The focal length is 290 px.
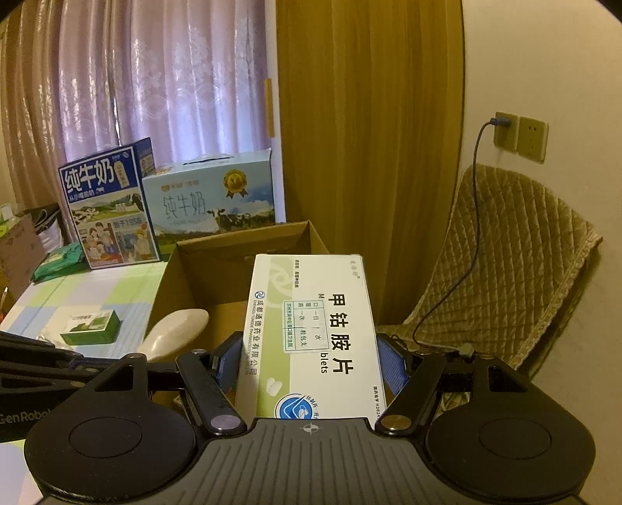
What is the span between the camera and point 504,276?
52.9 centimetres

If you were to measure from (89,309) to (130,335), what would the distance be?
0.160 metres

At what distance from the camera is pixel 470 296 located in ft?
2.121

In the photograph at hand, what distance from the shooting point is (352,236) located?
812mm

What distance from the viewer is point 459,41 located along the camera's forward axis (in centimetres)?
53.1

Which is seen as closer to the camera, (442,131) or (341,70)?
(341,70)

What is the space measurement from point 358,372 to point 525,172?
64.0 centimetres

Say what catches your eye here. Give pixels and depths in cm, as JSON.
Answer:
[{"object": "spoon", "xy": [175, 333], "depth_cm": 17.0}, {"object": "quilted chair", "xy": [505, 272], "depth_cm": 52.7}]

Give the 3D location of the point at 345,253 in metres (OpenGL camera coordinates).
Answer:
(0.102, 0.043, -0.837)

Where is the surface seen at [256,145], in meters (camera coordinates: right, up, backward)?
(-0.269, 0.621, -1.364)

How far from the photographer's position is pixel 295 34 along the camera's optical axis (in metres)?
0.505

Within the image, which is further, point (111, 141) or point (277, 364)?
point (111, 141)

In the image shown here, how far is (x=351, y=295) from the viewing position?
0.513 ft

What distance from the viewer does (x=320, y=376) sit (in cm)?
12.3

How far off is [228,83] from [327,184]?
941 mm

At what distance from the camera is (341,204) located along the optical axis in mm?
753

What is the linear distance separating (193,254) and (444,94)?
72.7 centimetres

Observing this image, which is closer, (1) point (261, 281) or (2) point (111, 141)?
(1) point (261, 281)
